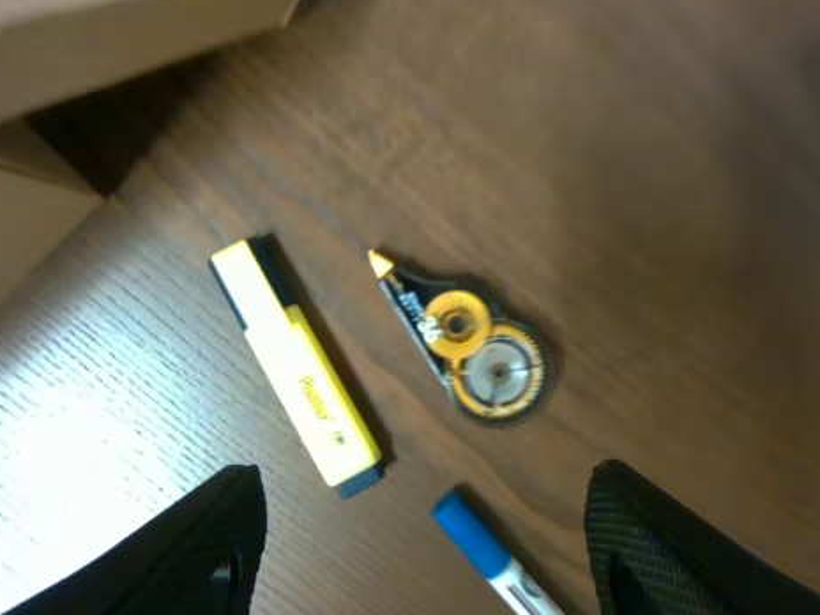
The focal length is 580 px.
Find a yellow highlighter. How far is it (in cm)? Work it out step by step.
Position in the image: (326, 419)
Opposite edges: (235, 243), (361, 488)
Apparent span = √((361 - 235)² + (488 - 243)²) = 276 px
Actual span ≈ 11.4 cm
Distance from the camera = focal length · actual span / apparent span = 580 · 11.4 / 276 = 24.0 cm
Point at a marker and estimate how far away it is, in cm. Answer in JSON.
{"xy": [499, 568], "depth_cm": 24.5}
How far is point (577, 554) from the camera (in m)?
0.262
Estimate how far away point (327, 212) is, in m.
0.251
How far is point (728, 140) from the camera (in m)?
0.262
